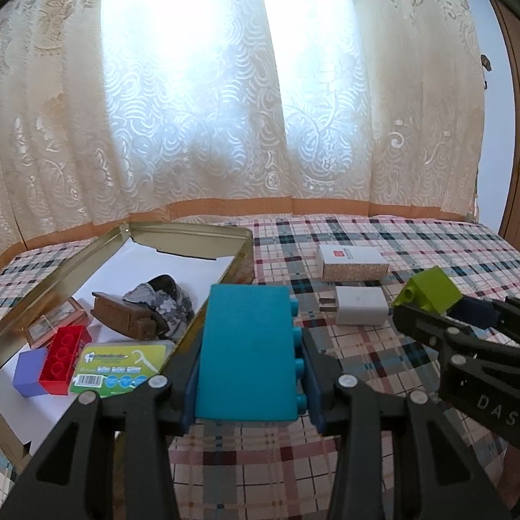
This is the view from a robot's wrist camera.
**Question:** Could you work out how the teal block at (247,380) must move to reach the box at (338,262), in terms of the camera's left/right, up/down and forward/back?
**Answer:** 0.092 m to the right, 0.052 m up, 0.161 m forward

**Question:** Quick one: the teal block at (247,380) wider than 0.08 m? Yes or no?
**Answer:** No

